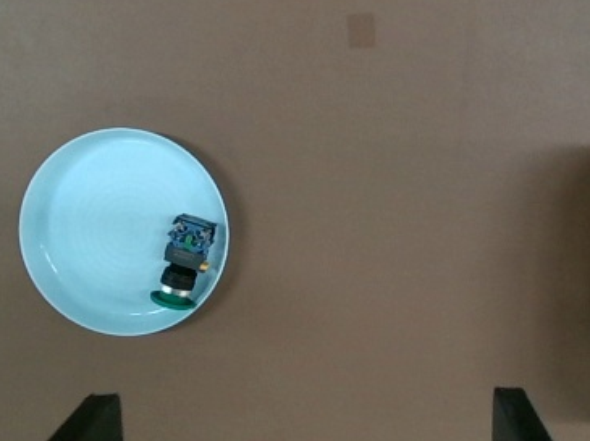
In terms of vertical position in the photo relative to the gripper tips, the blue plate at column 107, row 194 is further up.
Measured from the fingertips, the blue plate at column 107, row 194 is 44.9 cm away.
